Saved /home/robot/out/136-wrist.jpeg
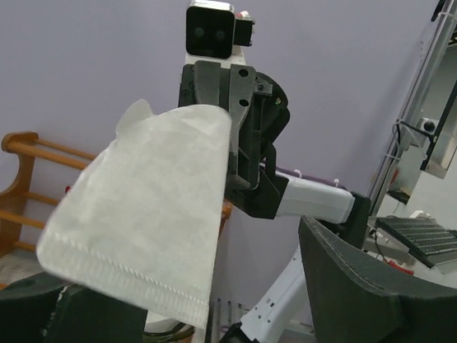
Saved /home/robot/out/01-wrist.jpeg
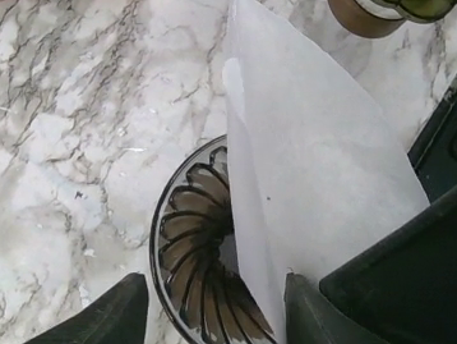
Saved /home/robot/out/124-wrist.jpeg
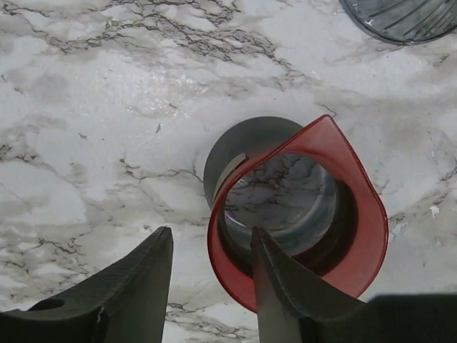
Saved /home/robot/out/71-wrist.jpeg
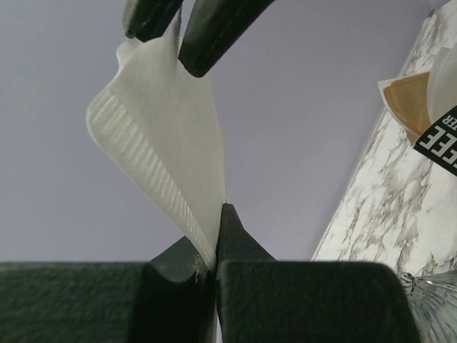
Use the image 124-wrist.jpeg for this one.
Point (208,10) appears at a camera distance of 25.4cm.
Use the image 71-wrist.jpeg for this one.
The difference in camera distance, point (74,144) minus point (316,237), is -10.9cm.
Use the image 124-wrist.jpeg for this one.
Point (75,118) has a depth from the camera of 26.6cm.
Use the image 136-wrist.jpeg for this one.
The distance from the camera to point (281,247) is 84.3cm.
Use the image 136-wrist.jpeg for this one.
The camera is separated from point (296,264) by 55.1cm.
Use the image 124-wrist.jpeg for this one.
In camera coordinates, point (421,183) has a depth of 27.4cm.
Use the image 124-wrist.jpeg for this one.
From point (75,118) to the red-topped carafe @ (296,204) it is 17.4cm.
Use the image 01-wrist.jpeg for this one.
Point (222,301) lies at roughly 24.8cm from the camera.
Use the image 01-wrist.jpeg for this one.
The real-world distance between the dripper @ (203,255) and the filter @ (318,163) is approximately 11.5cm.
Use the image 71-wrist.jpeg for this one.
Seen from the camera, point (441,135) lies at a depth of 34.1cm.
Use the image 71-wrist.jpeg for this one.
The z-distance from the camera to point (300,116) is 71.4cm.
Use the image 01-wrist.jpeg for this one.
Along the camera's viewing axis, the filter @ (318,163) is 15.9cm out.
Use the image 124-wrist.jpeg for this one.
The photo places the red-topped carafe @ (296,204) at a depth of 27.6cm.
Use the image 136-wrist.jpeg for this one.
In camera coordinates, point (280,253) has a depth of 84.7cm.
